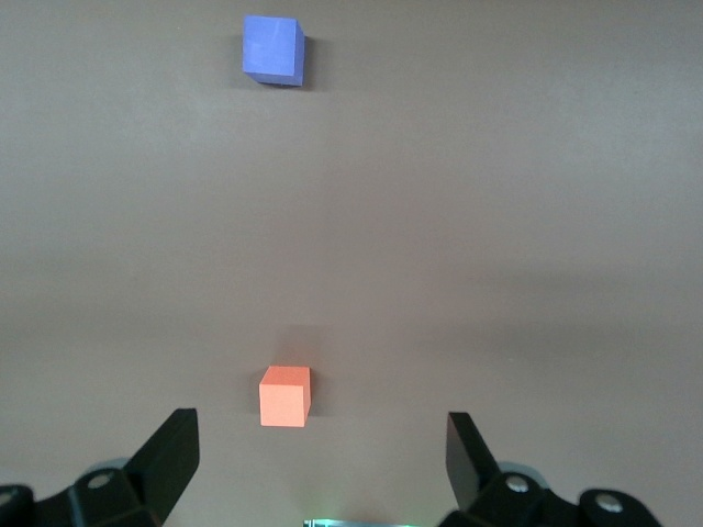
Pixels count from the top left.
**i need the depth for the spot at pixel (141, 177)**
About 22.6 inches

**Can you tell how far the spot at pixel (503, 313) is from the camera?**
About 23.6 inches

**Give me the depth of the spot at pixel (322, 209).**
About 22.7 inches

